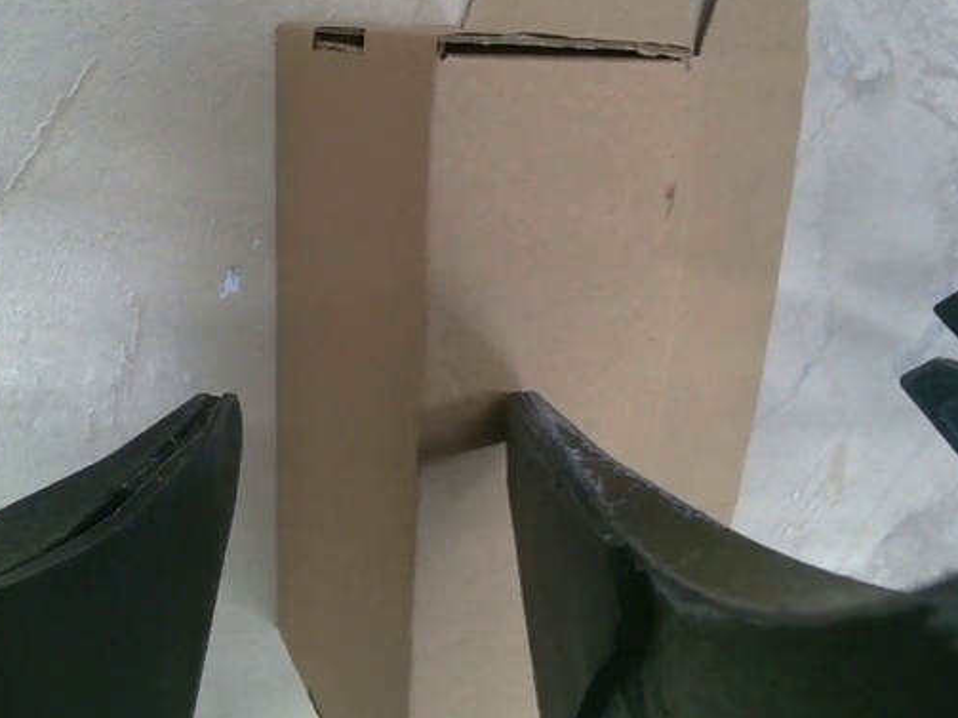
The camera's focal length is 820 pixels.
Distance from the claw tips to the cardboard at 538,159 is estimated at 54 millimeters.
